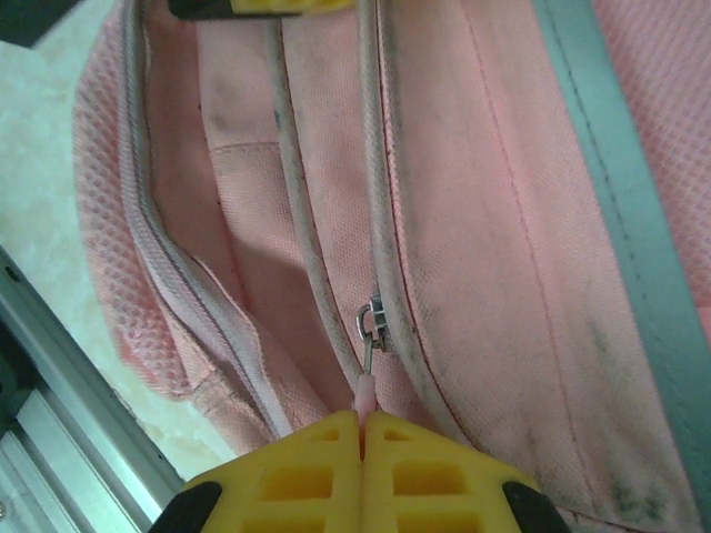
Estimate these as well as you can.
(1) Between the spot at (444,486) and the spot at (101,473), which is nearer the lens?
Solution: spot at (444,486)
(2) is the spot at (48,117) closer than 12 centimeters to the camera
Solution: No.
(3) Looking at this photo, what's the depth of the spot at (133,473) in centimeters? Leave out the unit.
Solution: 19.8
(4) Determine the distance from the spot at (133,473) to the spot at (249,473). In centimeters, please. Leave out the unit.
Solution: 16.8
